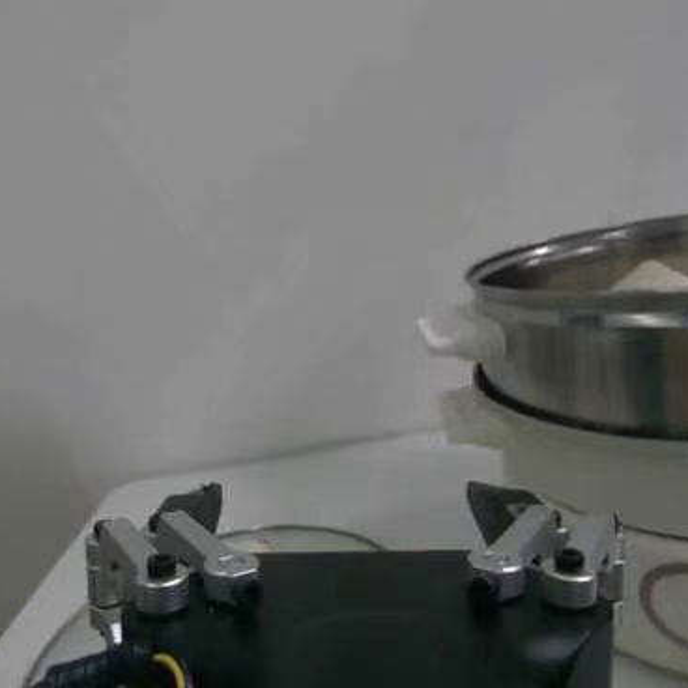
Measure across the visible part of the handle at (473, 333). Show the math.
True size: about 4.7 cm
Edges: (425, 343), (502, 328)
Size in pixels = sqrt((502 - 425)^2 + (343 - 328)^2) = 78 px
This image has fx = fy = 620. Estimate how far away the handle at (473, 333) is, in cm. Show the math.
Distance from the camera = focal length * true size / size in pixels = 620 * 4.7 / 78 = 37.4 cm
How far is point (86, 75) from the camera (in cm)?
65.9
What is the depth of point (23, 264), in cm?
70.9
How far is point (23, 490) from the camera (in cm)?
77.5
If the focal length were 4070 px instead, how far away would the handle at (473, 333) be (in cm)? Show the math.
Distance from the camera = focal length * true size / size in pixels = 4070 * 4.7 / 78 = 245.2 cm
